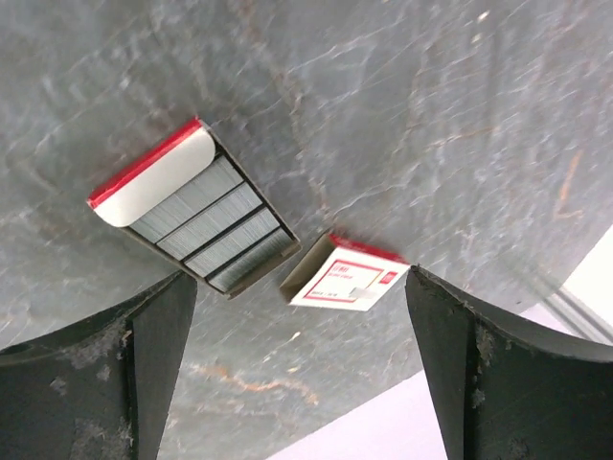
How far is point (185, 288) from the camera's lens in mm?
141

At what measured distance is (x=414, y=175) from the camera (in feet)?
0.58

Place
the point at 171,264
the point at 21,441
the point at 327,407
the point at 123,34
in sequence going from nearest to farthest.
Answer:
the point at 21,441 < the point at 123,34 < the point at 171,264 < the point at 327,407

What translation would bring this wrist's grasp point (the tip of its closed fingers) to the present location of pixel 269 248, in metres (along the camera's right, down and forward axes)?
(-0.012, -0.011, 0.001)

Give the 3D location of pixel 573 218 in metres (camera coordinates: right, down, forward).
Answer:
(0.237, -0.011, 0.327)

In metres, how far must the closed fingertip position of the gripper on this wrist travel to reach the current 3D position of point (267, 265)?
0.01

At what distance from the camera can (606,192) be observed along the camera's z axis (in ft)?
1.06

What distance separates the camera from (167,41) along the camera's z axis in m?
0.09

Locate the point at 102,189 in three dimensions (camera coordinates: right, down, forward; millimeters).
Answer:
(-58, -12, 106)

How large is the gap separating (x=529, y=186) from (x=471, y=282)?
4.02 inches

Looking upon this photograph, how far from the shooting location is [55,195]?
10.5cm

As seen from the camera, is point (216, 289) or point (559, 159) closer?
point (216, 289)

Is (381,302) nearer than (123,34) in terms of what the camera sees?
No

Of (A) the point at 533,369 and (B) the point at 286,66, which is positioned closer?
(A) the point at 533,369

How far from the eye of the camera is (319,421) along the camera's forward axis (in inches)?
15.24

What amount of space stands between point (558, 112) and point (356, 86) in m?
0.14

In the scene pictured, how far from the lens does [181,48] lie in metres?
0.10

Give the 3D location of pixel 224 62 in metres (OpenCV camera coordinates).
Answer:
(-0.022, -0.046, 0.102)

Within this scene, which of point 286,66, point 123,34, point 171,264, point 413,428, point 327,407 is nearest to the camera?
point 123,34

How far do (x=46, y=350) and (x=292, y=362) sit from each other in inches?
7.76

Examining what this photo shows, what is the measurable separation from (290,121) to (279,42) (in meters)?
0.03

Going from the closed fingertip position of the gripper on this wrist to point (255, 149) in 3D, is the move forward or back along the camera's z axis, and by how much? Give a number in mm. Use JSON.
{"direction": "back", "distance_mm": 24}

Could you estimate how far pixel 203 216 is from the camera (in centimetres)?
12.3

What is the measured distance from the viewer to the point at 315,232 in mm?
171

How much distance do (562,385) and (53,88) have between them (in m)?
0.12

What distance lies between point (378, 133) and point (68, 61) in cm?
10.4

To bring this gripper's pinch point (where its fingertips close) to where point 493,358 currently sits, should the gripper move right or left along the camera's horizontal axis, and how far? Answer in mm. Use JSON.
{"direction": "right", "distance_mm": 45}
